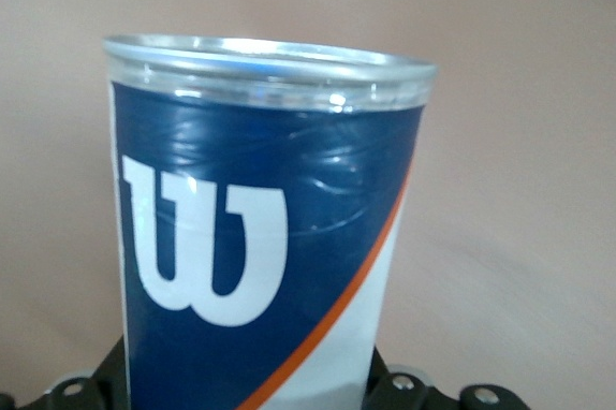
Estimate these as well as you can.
1. Say how the jaws should travel, in their own frame, to arrive at the can @ (263, 237).
0.3 in right, 2.2 in up, 2.5 in back
